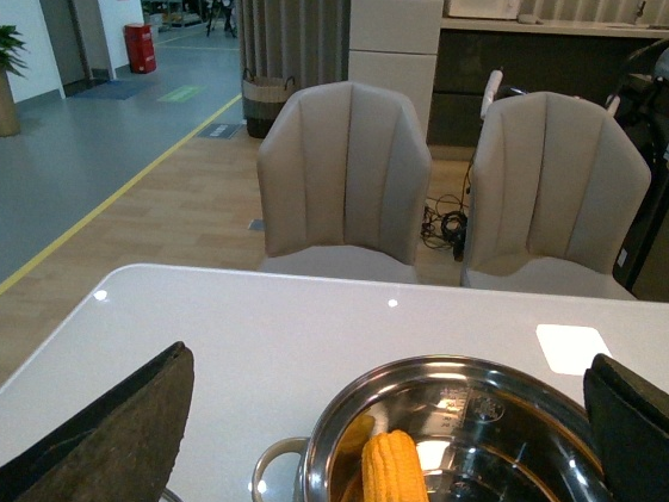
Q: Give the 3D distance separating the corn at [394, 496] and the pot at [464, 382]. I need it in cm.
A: 11.4 centimetres
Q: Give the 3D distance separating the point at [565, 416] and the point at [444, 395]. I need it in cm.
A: 9.7 centimetres
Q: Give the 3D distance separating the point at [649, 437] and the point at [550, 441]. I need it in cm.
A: 34.1 centimetres
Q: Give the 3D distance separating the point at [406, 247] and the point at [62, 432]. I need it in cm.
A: 132.2 centimetres
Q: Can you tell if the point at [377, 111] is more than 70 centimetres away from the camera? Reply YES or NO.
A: YES
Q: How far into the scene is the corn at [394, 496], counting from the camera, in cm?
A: 34.1 centimetres
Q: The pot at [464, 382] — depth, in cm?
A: 40.2 centimetres
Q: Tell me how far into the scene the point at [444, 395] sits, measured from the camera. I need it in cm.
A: 40.5 centimetres
